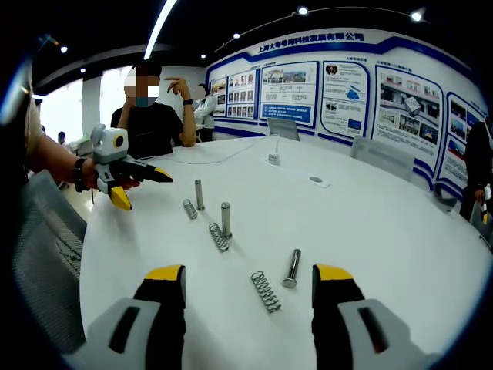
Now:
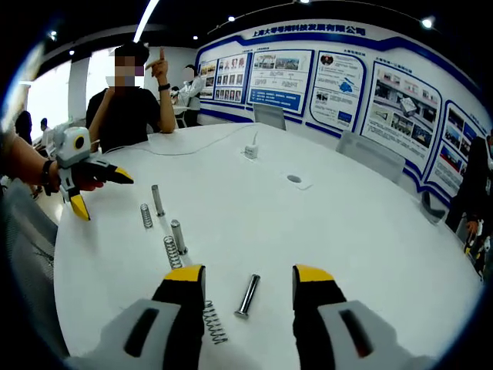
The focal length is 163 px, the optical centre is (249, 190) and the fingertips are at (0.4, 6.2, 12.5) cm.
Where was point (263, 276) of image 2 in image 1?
[303, 251]
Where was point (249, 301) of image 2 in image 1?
[296, 271]
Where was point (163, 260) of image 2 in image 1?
[210, 244]
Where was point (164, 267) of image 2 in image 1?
[211, 250]
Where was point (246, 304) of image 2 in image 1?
[293, 273]
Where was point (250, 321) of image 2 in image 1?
[297, 290]
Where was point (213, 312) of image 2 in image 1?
[265, 281]
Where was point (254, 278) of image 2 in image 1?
[297, 252]
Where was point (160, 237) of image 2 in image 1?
[205, 226]
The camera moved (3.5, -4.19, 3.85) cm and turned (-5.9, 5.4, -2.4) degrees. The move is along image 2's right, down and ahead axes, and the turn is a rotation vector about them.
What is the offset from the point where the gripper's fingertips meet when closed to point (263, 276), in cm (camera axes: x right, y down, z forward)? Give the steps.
Same point in image 1: (303, 251)
Lens distortion: small
With the camera's turn undone = (303, 251) rotated by (5.9, -5.4, 2.4) degrees = (283, 233)
Shift in y = 233 − 276 = -43 px
Pixels from centre = 233 − 190 = 43 px
Depth = (focal length × move down − pixels from centre × move ahead) ÷ shift = (163 × (-4.19) − 43 × 3.85) ÷ (-43) = (-682.97 − 165.55) ÷ (-43) = -848.52 ÷ (-43) = 19.7 cm
Right of the camera ≈ 1.8 cm
Down from the camera ≈ 11.4 cm
From the fingertips = (right, down, depth) − fingertips = (1.8, 11.4, 19.7) − (0.4, 6.2, 12.5) = (1.4, 5.2, 7.2) cm
Between the fingers? no
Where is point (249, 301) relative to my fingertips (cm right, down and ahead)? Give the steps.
Same point in image 1: (296, 271)
Lens distortion: too large to triangulate
Depth ≈ 14.9 cm
Right of the camera ≈ 0.0 cm
Down from the camera ≈ 12.2 cm
From the fingertips = (right, down, depth) − fingertips = (0.0, 12.2, 14.9) − (0.4, 6.2, 12.5) = (-0.4, 6.0, 2.4) cm
Between the fingers? no
